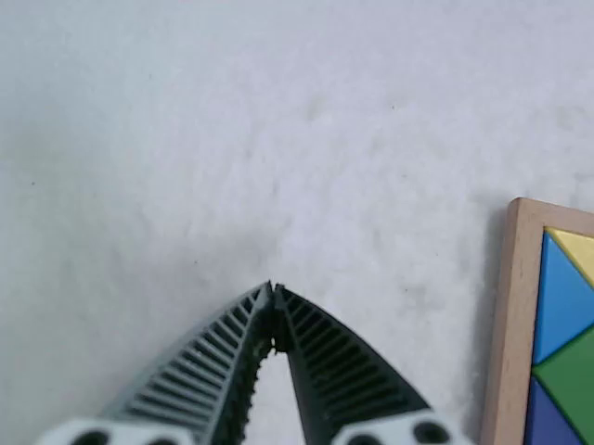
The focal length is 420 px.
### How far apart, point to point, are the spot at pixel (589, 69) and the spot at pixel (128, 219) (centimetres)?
20.4 centimetres

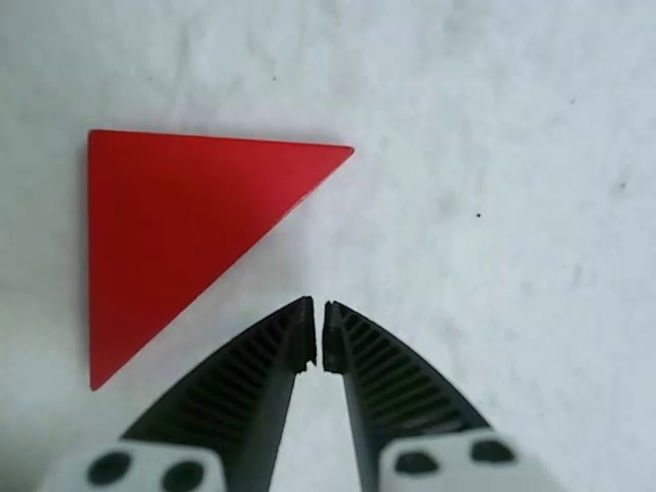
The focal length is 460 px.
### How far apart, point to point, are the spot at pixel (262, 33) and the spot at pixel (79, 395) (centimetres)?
11.4 centimetres

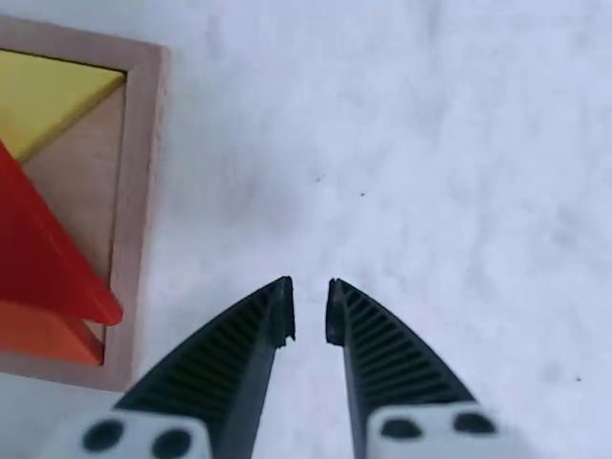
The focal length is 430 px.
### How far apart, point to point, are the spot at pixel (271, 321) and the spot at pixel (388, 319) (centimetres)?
3.0 centimetres

